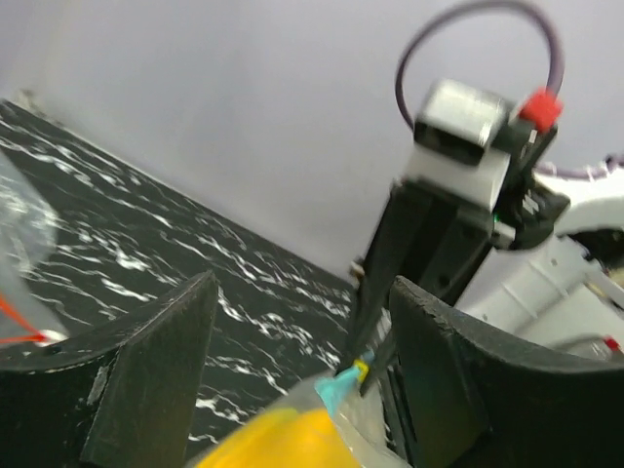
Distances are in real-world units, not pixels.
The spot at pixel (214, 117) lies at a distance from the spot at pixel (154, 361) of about 67cm.
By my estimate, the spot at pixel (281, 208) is 78cm from the camera.
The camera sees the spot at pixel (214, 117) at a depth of 70cm.
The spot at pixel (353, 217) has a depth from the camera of 79cm.
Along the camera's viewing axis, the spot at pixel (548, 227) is 32cm out.
